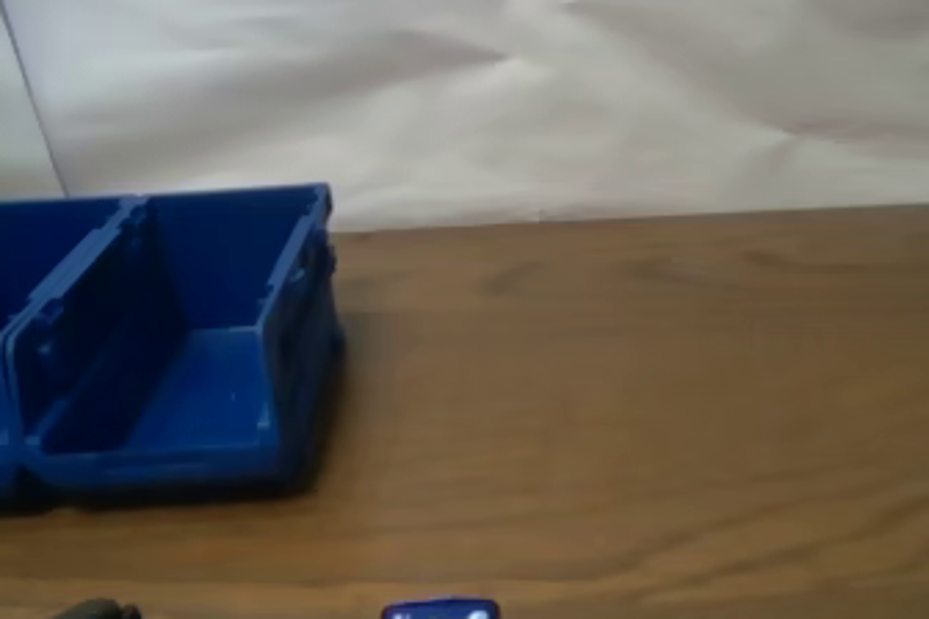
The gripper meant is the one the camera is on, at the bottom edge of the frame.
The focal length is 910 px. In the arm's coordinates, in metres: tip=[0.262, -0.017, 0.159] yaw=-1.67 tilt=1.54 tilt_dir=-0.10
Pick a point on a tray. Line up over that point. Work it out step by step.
Tray: at (297, 324)
Going straight down, the gripper lands: below the picture
Error right in the picture ~ -0.128 m
Error up in the picture ~ 0.262 m
Picture right, in the arm's axes = (cos(yaw), sin(yaw)) = (cos(-1.67), sin(-1.67)) = (-0.099, -0.995)
Picture up, in the arm's axes = (-sin(yaw), cos(yaw)) = (0.995, -0.099)
Move = error right * picture right + error up * picture up = -0.128 * (-0.099, -0.995) + 0.262 * (0.995, -0.099) = (0.273, 0.101) m
Goal = tip + move = (0.262, -0.017) + (0.273, 0.101) = (0.535, 0.084) m
Length of the move = sqrt(0.273**2 + 0.101**2) = 0.291 m
Lined up before moving (within 0.02 m)? 0.291 >= 0.02, so no
